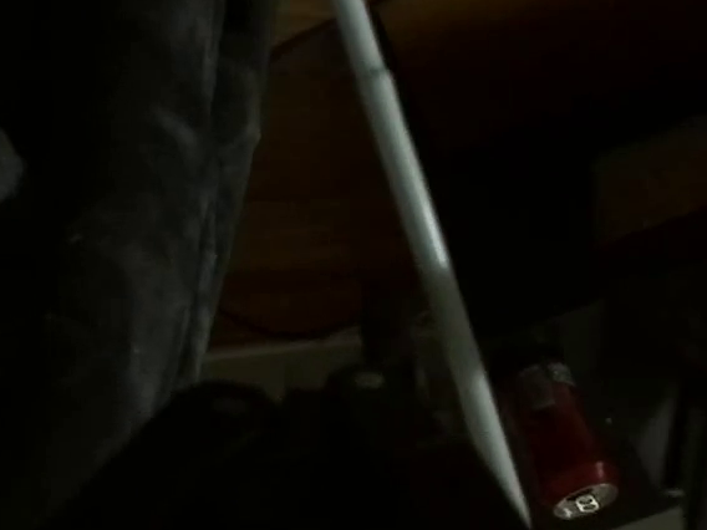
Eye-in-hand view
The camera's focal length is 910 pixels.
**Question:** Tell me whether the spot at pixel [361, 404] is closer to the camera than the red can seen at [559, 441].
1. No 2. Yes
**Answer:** 2. Yes

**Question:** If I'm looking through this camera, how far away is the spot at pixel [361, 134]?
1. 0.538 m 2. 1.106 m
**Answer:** 2. 1.106 m

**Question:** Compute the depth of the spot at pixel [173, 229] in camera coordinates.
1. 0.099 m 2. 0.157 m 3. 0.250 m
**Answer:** 3. 0.250 m

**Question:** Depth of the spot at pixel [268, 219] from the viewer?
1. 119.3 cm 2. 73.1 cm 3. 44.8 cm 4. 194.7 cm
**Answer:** 1. 119.3 cm

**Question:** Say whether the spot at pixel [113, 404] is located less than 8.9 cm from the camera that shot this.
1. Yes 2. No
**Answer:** 2. No

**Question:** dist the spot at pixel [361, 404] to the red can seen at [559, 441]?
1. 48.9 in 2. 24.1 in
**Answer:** 2. 24.1 in

